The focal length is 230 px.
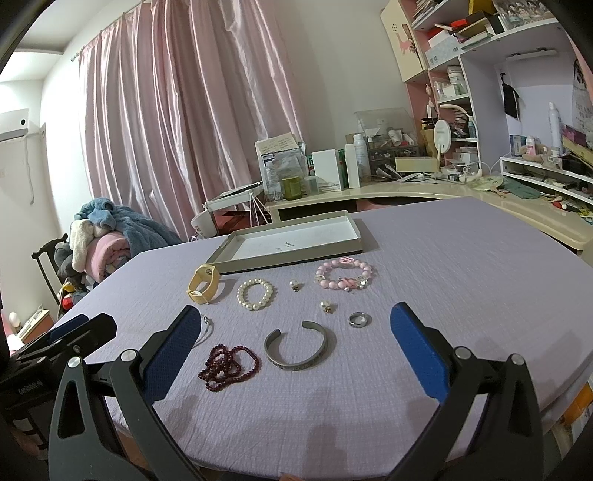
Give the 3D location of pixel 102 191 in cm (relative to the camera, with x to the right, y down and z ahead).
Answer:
(-151.7, -38.7, 127.8)

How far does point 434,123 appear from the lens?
94.0 cm

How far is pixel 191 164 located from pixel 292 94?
69.0 centimetres

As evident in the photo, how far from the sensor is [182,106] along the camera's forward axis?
1052 mm

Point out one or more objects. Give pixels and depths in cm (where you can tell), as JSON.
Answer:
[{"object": "silver cuff bracelet", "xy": [297, 350]}, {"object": "ring", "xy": [360, 319]}, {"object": "purple tablecloth", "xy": [463, 266], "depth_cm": 27.2}, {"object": "yellow watch", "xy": [204, 285]}, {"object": "shallow grey tray", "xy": [237, 242], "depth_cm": 57.2}]

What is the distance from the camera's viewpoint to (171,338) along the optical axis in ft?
0.25

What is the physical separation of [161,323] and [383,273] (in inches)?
14.03

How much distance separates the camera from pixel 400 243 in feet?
1.28

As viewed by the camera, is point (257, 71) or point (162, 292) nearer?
point (162, 292)

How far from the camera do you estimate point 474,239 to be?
1.084 feet

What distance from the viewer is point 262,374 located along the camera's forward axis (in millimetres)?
199

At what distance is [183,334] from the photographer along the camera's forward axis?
0.284 feet

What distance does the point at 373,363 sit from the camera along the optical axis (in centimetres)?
18.3

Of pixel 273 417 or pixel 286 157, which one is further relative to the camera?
pixel 286 157

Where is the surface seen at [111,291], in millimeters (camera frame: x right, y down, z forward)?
(-502, 137, 461)

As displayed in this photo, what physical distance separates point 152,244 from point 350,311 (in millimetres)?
1224

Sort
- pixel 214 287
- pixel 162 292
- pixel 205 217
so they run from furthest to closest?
pixel 205 217, pixel 162 292, pixel 214 287

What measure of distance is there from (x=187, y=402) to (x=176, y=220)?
1.36 m
